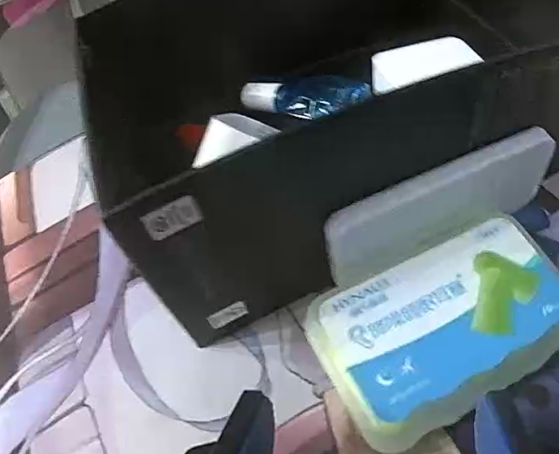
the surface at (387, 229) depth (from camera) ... 146 millimetres
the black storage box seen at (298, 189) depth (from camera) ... 129 millimetres
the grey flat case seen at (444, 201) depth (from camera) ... 148 millimetres
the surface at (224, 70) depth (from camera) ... 222 millimetres
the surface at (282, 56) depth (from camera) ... 228 millimetres
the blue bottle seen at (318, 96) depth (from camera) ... 211 millimetres
